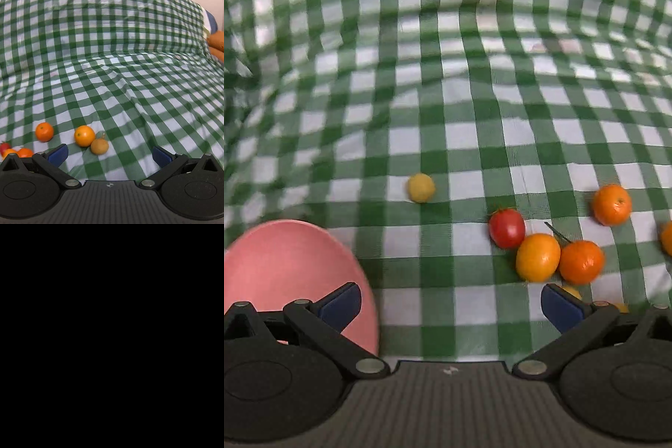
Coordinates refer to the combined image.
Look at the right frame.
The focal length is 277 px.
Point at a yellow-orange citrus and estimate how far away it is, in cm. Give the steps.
Pixel: (538, 257)
Edges: (535, 282), (540, 233)
Size in the image = √((540 − 535)² + (282 − 233)²) = 49 px
Real size ≈ 4.0 cm
Distance = focal length × real size ÷ size in the image = 277 × 4.0 ÷ 49 = 22.6 cm
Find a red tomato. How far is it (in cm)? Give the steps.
Pixel: (507, 228)
Edges: (502, 209), (511, 249)
Size in the image = √((511 − 502)² + (249 − 209)²) = 41 px
Real size ≈ 3.5 cm
Distance = focal length × real size ÷ size in the image = 277 × 3.5 ÷ 41 = 23.6 cm
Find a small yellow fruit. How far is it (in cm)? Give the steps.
Pixel: (420, 188)
Edges: (416, 174), (425, 202)
Size in the image = √((425 − 416)² + (202 − 174)²) = 29 px
Real size ≈ 2.9 cm
Distance = focal length × real size ÷ size in the image = 277 × 2.9 ÷ 29 = 27.7 cm
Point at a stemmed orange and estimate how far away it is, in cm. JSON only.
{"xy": [581, 262], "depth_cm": 20.2}
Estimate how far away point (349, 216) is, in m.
0.26
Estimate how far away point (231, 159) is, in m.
0.30
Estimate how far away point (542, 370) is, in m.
0.06
